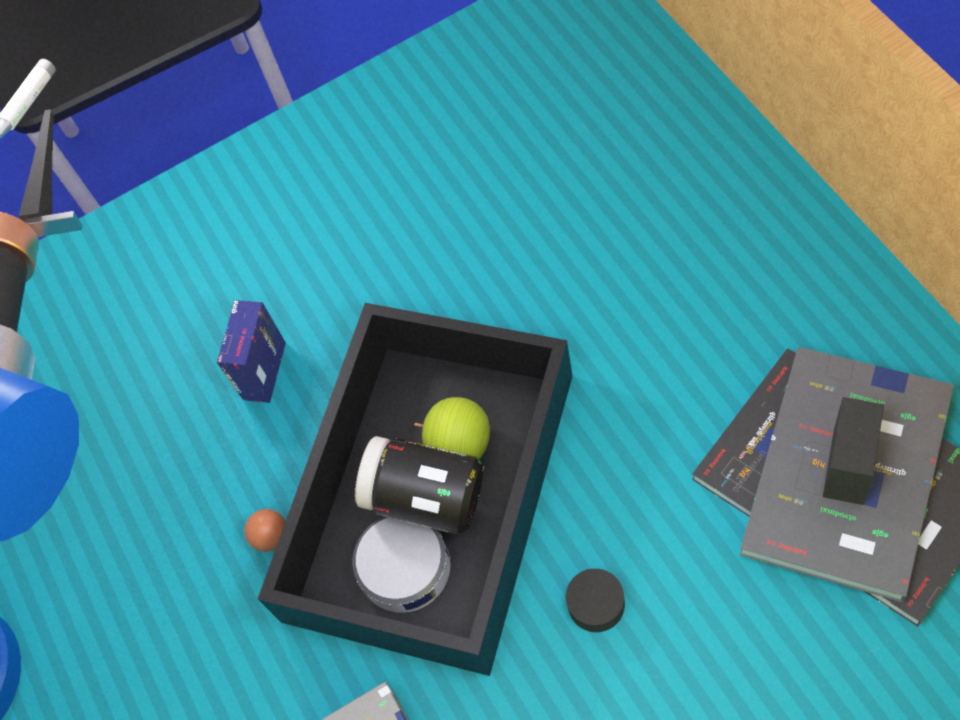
(1) Which is nearer in depth, pixel (x=275, y=198) or the book seen at (x=800, y=465)?
Solution: The book seen at (x=800, y=465).
(2) Find the distance between pixel (x=361, y=415) and the camera.
Solution: 123 cm.
(3) So how far away from us is the box seen at (x=251, y=351) in this picture?
Solution: 120 cm.
(4) Who is nearer to the camera, the can seen at (x=401, y=564) or pixel (x=128, y=254)?
Solution: The can seen at (x=401, y=564).
(5) Quick one: depth of pixel (x=659, y=371)?
Solution: 122 cm.
